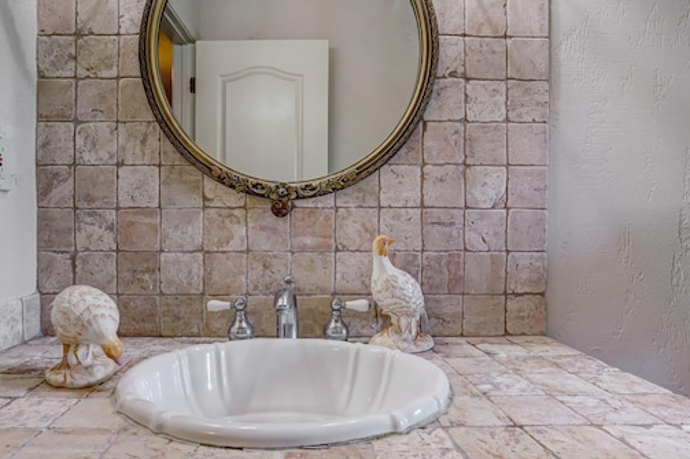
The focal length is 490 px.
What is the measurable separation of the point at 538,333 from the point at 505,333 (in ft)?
0.25

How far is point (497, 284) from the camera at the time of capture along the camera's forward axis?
116 cm

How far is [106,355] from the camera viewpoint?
790 millimetres

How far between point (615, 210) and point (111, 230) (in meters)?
1.13

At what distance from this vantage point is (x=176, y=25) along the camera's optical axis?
1.09 metres

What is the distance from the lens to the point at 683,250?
3.68ft

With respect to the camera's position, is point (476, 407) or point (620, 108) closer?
point (476, 407)

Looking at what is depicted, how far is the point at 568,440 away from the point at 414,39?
2.84ft

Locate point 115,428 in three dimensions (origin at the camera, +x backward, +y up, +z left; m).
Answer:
(-0.60, -0.25, 0.29)

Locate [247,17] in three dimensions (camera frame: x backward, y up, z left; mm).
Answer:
(-1086, 481, 221)

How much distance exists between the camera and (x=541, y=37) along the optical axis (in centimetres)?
116

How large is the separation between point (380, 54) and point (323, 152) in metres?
0.26

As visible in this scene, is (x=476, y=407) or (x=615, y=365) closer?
(x=476, y=407)

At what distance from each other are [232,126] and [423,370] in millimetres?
660

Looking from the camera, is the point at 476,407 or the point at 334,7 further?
the point at 334,7

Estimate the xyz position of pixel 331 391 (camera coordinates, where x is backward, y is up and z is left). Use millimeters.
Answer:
(-928, -303, 27)

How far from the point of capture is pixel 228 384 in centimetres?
92

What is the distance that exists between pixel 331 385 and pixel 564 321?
22.8 inches

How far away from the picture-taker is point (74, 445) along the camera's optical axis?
1.80ft

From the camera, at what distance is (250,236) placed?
3.65ft

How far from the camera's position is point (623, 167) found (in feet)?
3.71
